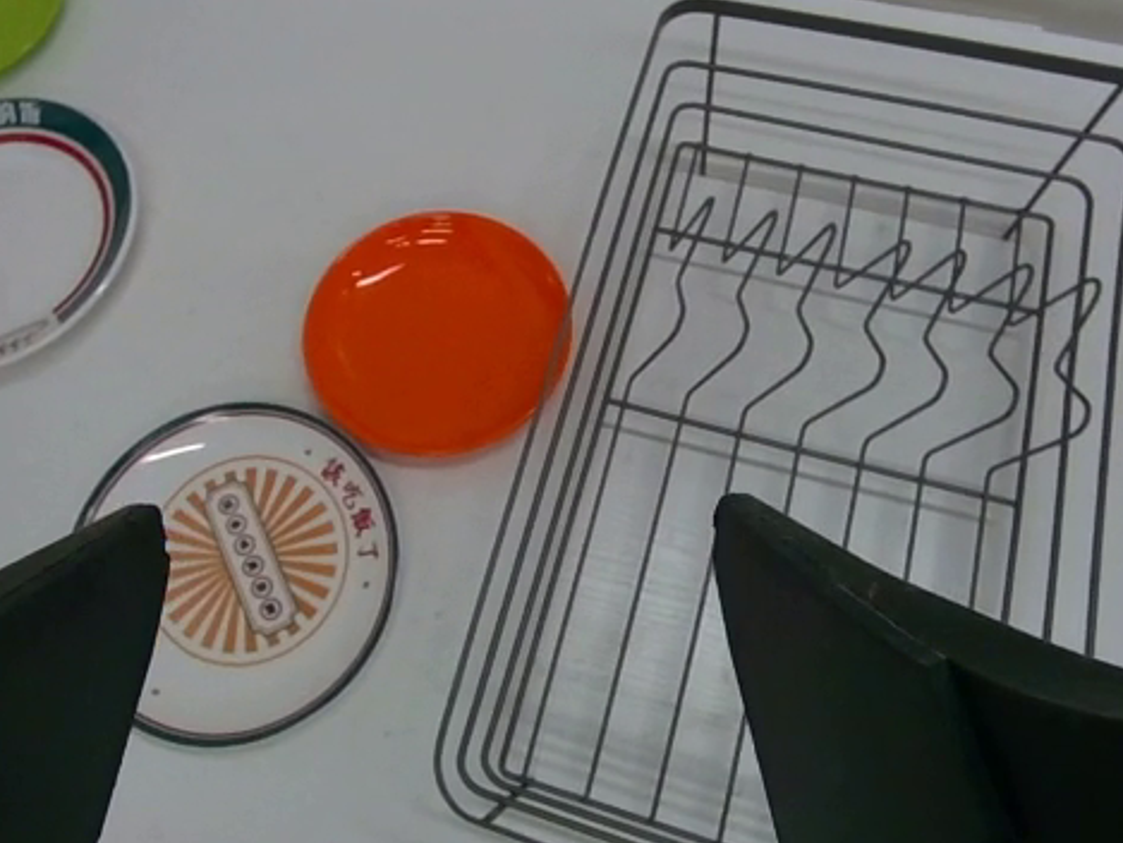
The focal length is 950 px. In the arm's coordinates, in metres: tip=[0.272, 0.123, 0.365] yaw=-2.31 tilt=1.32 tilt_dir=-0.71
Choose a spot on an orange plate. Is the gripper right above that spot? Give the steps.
Orange plate: at (432, 331)
Spot straight below the gripper: (532, 742)
Offset right in the image ≈ -0.049 m
Offset up in the image ≈ 0.221 m
Image right, in the arm's axes = (cos(yaw), sin(yaw)) = (cos(-2.31), sin(-2.31)) = (-0.674, -0.739)
Image up, in the arm's axes = (-sin(yaw), cos(yaw)) = (0.739, -0.674)
Move = offset right * image right + offset up * image up = -0.049 * (-0.674, -0.739) + 0.221 * (0.739, -0.674) = (0.196, -0.113) m
Goal = tip + move = (0.272, 0.123) + (0.196, -0.113) = (0.468, 0.010) m
Distance to move = sqrt(0.196^2 + (-0.113)^2) = 0.226 m
Lined up (within 0.02 m)? 0.226 >= 0.02, so no
